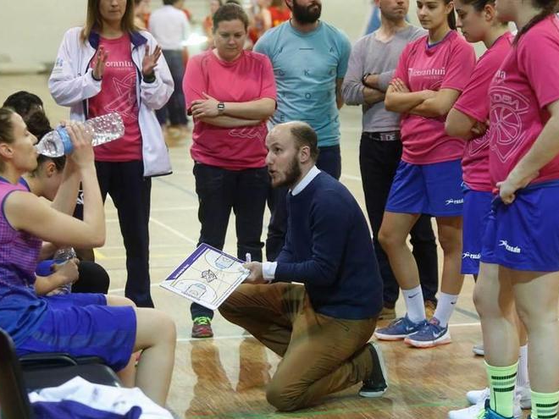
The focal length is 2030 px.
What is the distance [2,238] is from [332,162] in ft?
16.0

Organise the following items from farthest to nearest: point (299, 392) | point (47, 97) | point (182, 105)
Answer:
point (47, 97), point (182, 105), point (299, 392)

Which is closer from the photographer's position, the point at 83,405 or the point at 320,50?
the point at 83,405

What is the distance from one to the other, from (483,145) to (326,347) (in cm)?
100

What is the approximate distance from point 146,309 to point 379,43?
417cm

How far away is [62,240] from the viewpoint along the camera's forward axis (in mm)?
6024

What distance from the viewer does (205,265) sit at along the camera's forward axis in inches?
305

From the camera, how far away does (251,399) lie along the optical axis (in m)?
8.16

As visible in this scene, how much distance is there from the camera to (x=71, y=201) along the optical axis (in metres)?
7.10

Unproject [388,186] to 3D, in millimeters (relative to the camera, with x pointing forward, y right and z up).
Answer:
(10492, 563, 118)

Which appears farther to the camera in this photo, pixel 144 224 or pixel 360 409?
pixel 144 224

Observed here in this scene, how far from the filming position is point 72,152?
21.9ft

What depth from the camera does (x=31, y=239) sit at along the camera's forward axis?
6145 millimetres

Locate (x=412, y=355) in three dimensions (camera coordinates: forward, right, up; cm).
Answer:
(932, 61, -67)

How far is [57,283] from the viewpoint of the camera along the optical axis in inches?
286

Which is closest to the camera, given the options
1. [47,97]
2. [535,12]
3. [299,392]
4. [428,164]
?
[535,12]

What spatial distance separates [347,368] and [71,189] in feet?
5.29

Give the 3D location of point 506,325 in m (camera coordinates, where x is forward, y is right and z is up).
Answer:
(6.81, 0.76, -0.39)

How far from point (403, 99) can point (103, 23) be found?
1.48 meters

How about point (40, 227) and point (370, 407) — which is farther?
point (370, 407)

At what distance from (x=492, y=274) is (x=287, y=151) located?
5.54ft

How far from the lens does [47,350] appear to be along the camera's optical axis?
239 inches

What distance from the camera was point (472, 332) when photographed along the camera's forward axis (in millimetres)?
10070
